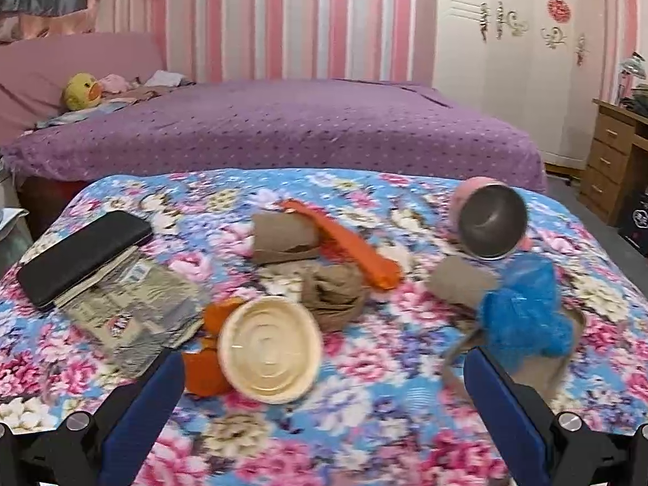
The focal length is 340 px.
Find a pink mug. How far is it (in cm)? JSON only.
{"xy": [491, 222], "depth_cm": 33.6}
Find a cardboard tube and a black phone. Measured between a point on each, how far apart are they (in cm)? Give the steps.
Cardboard tube: pixel (284, 238), depth ≈ 28.9 cm
Black phone: pixel (85, 258), depth ≈ 27.1 cm
Difference in the image plane ≈ 19.5 cm
Depth difference = 28.9 - 27.1 = 1.8 cm
Distance = sqrt(difference in the image plane^2 + depth difference^2) = sqrt(19.5^2 + 1.8^2) = 19.6 cm
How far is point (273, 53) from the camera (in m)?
2.487
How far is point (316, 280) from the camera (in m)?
0.231
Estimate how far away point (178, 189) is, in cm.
41.4
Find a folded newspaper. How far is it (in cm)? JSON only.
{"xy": [135, 313], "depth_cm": 22.3}
